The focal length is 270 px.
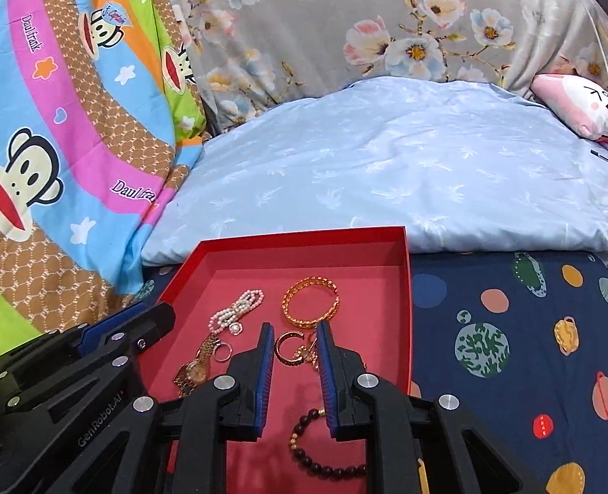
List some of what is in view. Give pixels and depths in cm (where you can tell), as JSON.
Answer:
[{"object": "navy planet-print bedspread", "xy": [510, 342], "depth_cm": 16.3}, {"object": "gold watch", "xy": [197, 365], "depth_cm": 21.1}, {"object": "small ring", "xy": [222, 353]}, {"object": "dark bead bracelet", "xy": [320, 458]}]

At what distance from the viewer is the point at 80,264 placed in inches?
13.25

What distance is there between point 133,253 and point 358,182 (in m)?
0.358

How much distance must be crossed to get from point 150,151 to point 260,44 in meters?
0.596

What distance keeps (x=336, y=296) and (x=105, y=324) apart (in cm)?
19.2

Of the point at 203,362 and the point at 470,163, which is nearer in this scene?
the point at 203,362

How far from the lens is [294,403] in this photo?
180 mm

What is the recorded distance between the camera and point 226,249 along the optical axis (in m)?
0.310

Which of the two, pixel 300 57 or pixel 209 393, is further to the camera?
pixel 300 57

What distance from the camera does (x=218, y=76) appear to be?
86.1 cm

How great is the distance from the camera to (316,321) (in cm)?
22.9

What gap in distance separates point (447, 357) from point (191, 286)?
275 millimetres

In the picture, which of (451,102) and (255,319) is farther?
(451,102)

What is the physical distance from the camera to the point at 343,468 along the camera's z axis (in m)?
0.129

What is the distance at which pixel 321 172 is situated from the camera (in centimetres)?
40.6

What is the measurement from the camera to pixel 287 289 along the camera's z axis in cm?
27.8

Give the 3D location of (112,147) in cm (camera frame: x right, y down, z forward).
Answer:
(-44.1, -24.3, 47.4)

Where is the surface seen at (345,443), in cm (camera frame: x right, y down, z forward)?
(2.9, 13.2, 14.4)
